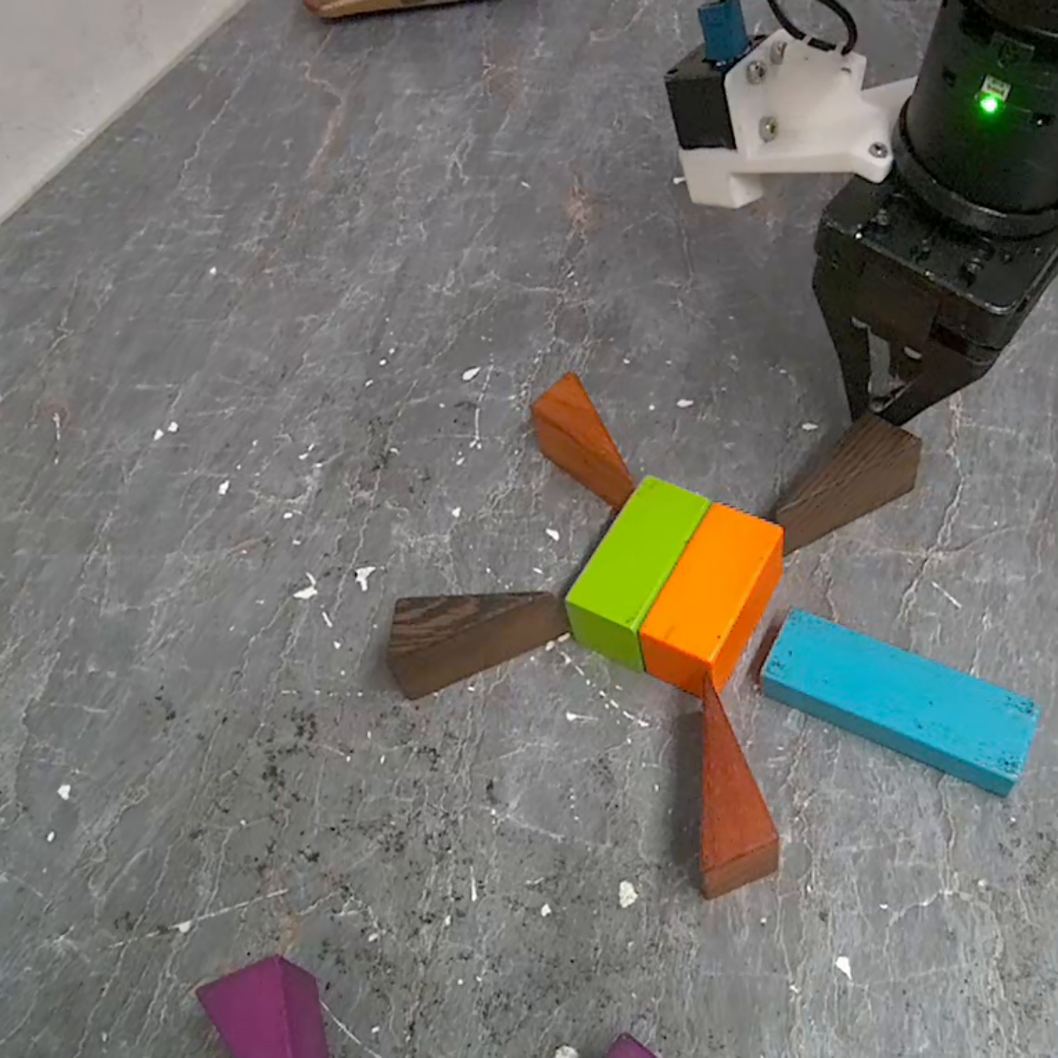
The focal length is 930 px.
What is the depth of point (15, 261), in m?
0.526
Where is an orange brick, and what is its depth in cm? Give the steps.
Location: (721, 585)
Edge pixels: (671, 682), (753, 517)
Apparent size = sqrt((753 - 671)^2 + (682 - 517)^2) = 184 px
Physical size: about 6.5 cm
Distance from the camera = focal length * physical size / apparent size = 930 * 6.5 / 184 = 32.9 cm
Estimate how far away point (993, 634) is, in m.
0.342
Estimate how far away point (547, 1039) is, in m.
0.287
